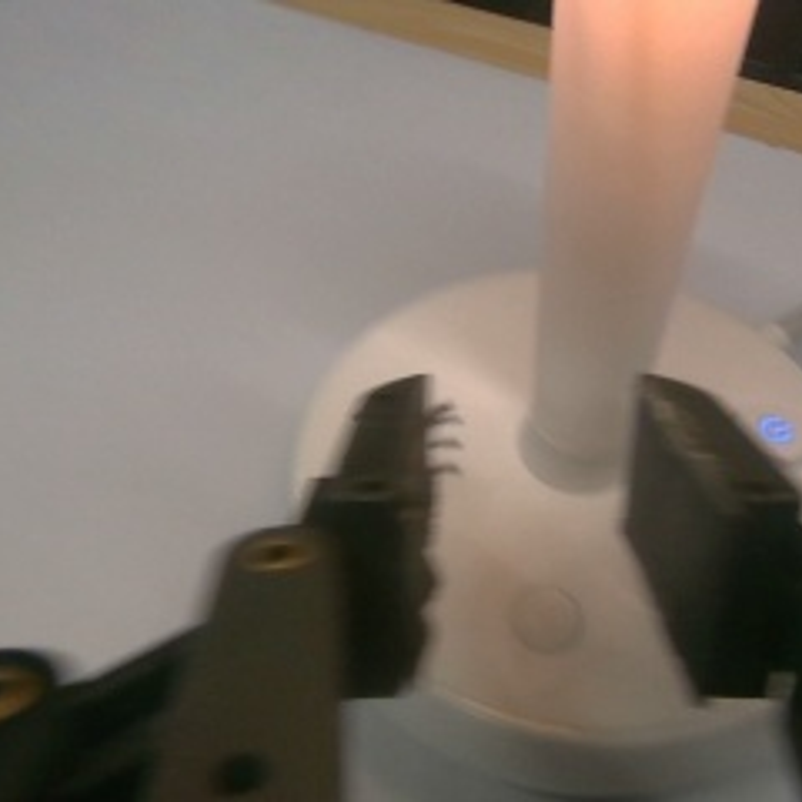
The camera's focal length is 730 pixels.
<question>Panning which way, left or right, would bring the shallow round button seen at 546,616 through the centre of the view before it exits?</question>
<answer>right</answer>
<question>Should someone behind the camera, looking the same way, grab the shallow round button seen at 546,616 with their right or left hand if they want to reach across their body?</question>
<answer>left</answer>
